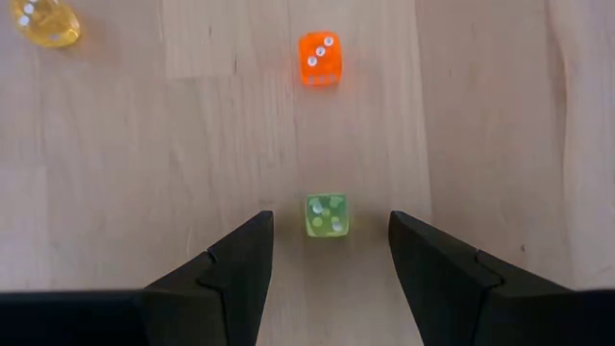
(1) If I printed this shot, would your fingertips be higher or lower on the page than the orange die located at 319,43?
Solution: lower
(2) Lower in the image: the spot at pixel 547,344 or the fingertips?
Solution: the spot at pixel 547,344
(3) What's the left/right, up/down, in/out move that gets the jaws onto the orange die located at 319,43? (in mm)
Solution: left by 6 / up by 59 / forward by 13
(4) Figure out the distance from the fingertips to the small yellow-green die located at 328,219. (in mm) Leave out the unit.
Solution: 5
